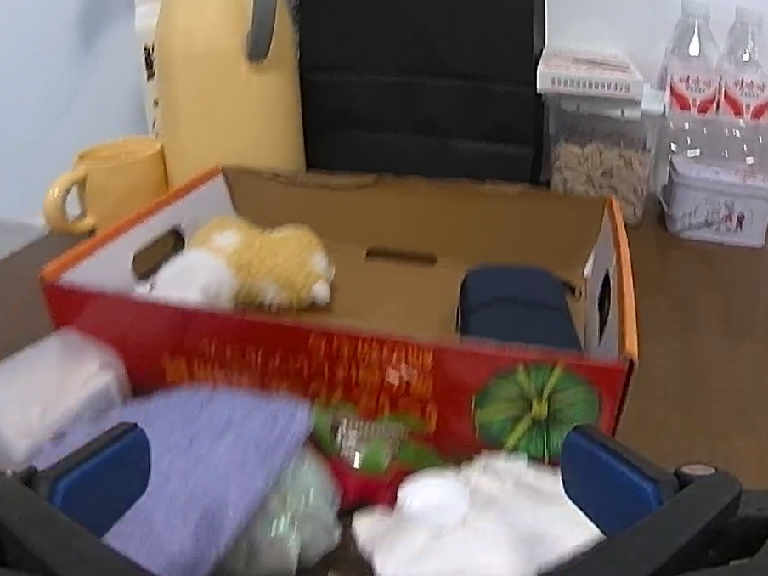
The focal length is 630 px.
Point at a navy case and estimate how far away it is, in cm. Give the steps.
Location: (514, 309)
Edges: (459, 297), (570, 312)
Size in the image = sqrt((570 - 459)^2 + (312 - 297)^2) = 112 px
Real size ≈ 7.2 cm
Depth = focal length * real size / size in the image = 630 * 7.2 / 112 = 40.5 cm
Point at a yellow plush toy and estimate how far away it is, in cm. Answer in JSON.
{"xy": [263, 267], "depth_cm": 42.2}
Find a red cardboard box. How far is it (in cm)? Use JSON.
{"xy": [272, 347], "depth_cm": 30.6}
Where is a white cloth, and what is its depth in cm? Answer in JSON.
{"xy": [484, 530], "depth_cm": 23.8}
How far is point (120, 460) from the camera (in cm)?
11.4
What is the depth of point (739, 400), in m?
0.330
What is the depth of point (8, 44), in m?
0.954
